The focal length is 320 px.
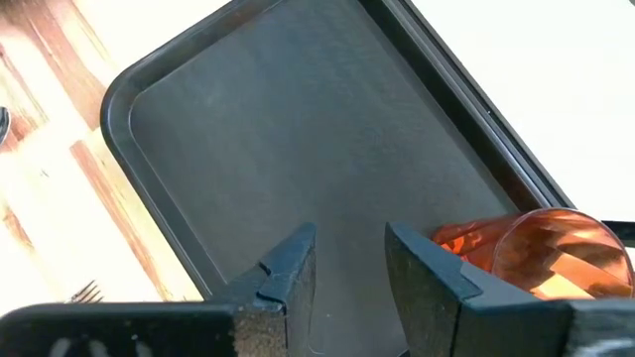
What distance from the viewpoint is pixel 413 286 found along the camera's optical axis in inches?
3.20

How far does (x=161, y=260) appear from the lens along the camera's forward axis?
36.2 cm

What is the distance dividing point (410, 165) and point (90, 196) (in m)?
0.373

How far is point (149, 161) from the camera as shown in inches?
14.65

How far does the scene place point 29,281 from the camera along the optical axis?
35.9 centimetres

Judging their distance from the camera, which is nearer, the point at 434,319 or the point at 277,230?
the point at 434,319

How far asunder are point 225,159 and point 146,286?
6.62 inches

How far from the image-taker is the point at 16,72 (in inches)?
15.27

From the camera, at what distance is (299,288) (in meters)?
0.068

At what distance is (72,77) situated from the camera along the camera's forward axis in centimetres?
38.7

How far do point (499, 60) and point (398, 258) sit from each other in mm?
402

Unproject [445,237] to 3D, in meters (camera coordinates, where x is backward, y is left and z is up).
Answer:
(-0.353, -0.136, -0.064)

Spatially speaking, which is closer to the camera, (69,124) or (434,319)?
(434,319)

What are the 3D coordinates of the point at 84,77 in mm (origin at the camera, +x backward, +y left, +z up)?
(-387, 290, 124)

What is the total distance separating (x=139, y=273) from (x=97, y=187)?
0.365 feet

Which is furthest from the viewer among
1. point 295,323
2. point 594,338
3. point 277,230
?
point 277,230

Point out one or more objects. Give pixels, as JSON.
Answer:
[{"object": "cup", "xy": [542, 247]}]

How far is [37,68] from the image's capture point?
1.274ft
